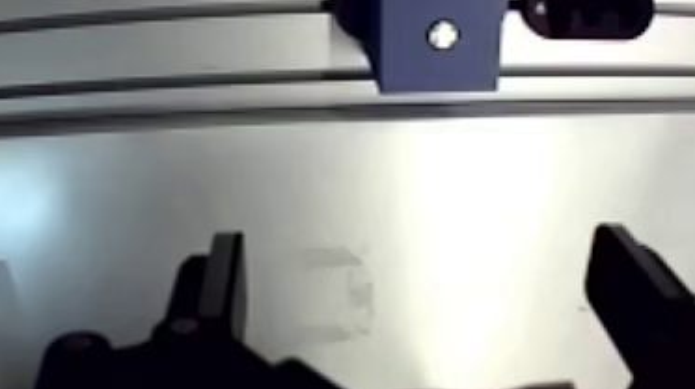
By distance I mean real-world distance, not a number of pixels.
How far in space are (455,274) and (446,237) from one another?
3.9 centimetres

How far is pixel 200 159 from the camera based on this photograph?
503 millimetres

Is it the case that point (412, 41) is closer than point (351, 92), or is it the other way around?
point (412, 41)

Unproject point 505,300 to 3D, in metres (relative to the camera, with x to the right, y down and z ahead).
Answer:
(0.135, 0.091, 0.595)

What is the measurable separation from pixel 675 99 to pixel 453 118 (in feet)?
0.62

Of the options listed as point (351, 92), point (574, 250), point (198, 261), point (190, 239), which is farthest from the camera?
point (574, 250)

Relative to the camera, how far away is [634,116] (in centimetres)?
51.9

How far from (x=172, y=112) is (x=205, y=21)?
7.3 cm

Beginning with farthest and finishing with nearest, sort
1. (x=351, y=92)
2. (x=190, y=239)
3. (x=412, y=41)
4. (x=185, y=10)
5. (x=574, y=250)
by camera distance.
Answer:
(x=574, y=250), (x=190, y=239), (x=351, y=92), (x=185, y=10), (x=412, y=41)

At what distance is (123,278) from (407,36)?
11.81 inches

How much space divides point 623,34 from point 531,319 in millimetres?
263

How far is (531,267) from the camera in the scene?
581 mm

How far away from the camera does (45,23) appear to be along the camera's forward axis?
457 millimetres

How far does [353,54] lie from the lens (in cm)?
48.6

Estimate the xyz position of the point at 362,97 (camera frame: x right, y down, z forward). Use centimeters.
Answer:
(1.1, -6.9, 50.6)

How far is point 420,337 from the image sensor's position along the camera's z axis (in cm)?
60.6

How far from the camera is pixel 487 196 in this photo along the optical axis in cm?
54.2

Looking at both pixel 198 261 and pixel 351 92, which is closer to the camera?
pixel 198 261

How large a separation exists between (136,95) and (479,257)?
294 mm

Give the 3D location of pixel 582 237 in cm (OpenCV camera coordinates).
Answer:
(19.5, 3.6, 57.1)

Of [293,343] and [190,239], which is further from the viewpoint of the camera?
[293,343]

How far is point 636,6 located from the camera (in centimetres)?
45.4

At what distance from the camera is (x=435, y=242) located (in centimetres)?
55.9
